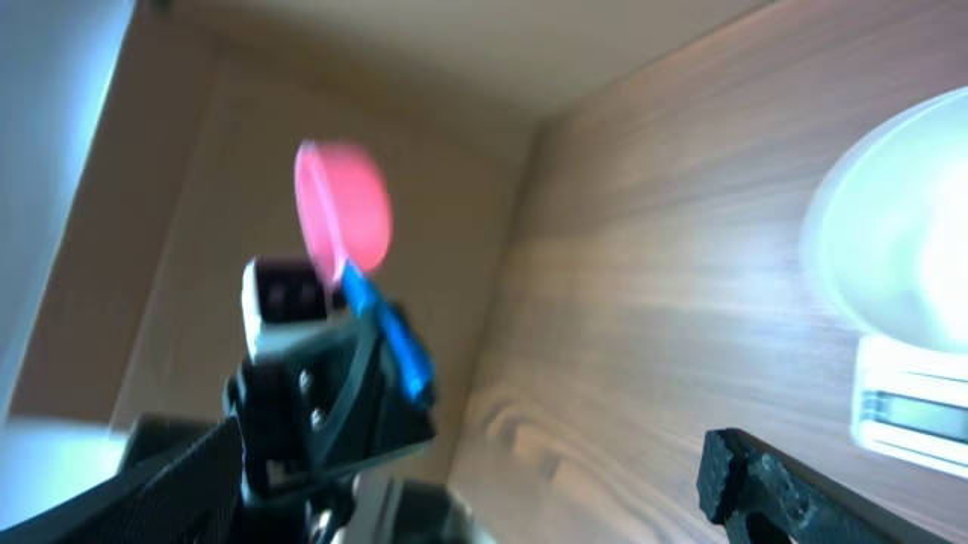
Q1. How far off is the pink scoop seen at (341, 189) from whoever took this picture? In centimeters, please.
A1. Close to 23.0 cm.

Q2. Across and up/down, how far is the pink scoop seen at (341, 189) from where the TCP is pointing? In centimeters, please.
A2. Jog 6.6 cm left and 1.1 cm up.

